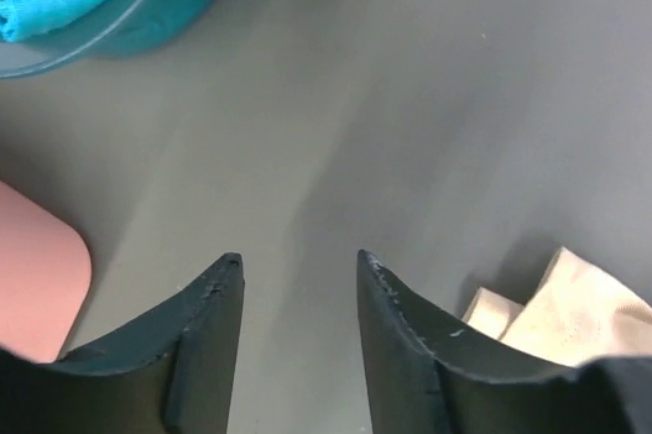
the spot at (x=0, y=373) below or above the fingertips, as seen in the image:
below
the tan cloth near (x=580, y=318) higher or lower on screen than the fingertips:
lower
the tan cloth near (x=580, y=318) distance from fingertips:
97 millimetres
